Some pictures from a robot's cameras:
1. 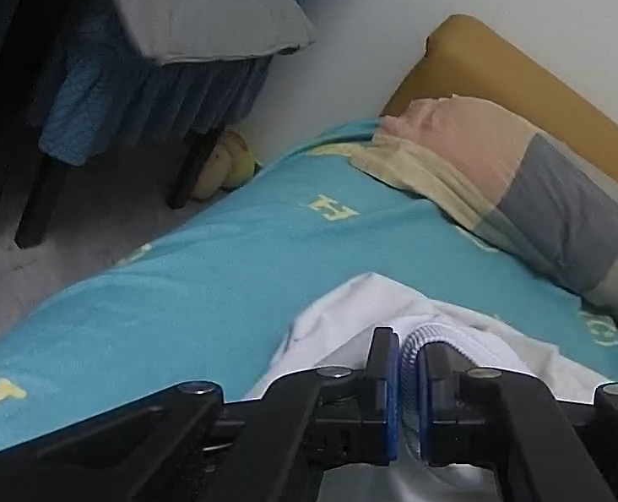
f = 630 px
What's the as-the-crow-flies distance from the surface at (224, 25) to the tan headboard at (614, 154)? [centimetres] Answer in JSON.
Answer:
{"estimate_cm": 65.9}
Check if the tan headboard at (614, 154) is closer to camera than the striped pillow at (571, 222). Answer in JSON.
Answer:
{"estimate": false}
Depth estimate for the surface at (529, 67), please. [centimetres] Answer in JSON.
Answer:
{"estimate_cm": 99.2}
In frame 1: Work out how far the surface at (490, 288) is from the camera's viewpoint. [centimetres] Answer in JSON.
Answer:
{"estimate_cm": 61.1}
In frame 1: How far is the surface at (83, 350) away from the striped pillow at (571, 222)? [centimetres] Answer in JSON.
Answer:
{"estimate_cm": 58.0}
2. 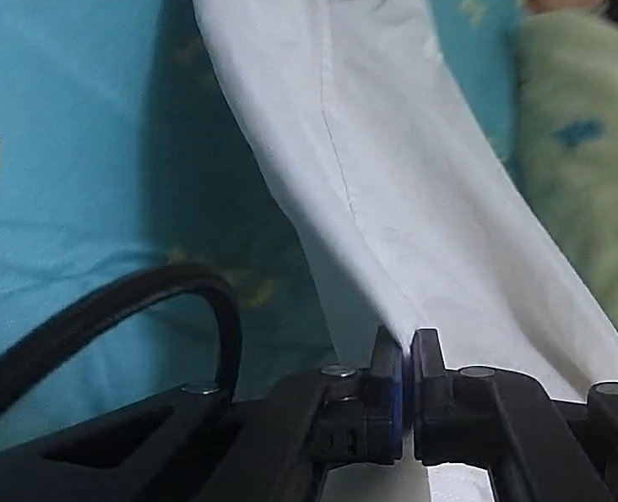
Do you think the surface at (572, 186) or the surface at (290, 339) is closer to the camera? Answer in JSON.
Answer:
{"estimate": "surface at (290, 339)"}
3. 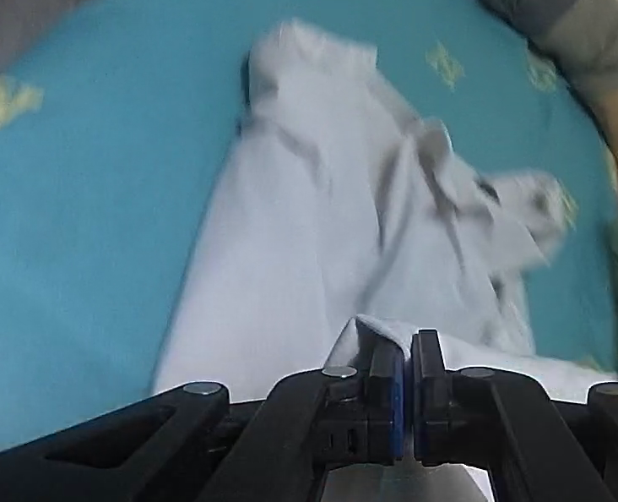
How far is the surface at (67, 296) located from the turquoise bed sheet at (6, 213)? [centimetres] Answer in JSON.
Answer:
{"estimate_cm": 5.8}
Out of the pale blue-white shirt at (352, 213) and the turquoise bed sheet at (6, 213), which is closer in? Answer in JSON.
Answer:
{"estimate": "turquoise bed sheet"}
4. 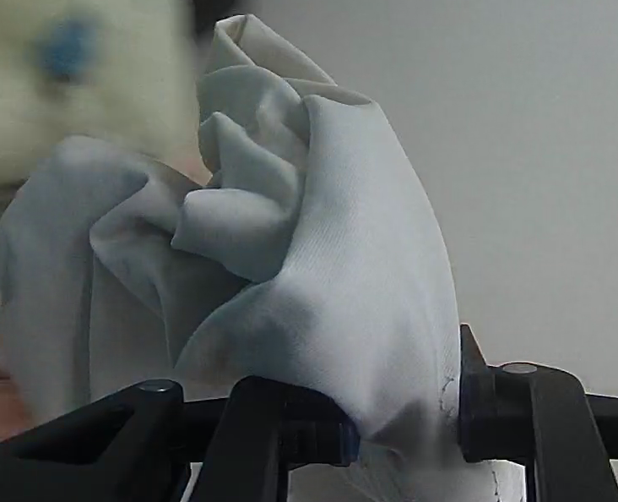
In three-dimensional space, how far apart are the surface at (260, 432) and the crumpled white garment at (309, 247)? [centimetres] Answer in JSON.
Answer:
{"estimate_cm": 3.6}
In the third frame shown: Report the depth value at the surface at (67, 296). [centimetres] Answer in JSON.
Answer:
{"estimate_cm": 31.6}
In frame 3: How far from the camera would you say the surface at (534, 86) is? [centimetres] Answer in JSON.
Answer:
{"estimate_cm": 73.0}
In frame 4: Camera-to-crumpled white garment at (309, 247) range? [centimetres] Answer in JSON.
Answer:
{"estimate_cm": 11.0}
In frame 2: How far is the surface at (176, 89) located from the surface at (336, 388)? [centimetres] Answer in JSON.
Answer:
{"estimate_cm": 35.6}
